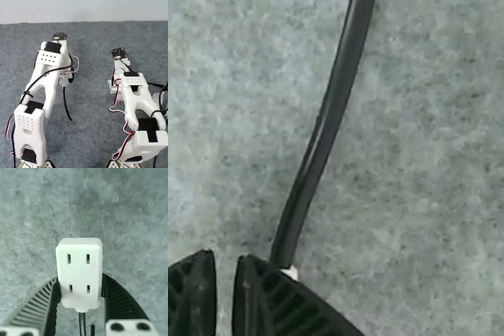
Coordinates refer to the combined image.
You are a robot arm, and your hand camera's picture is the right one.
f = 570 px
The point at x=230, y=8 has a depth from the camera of 13 cm.
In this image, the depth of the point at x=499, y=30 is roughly 14 cm.
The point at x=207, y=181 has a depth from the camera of 13 cm.
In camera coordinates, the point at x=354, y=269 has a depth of 14 cm.
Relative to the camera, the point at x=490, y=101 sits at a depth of 14 cm.
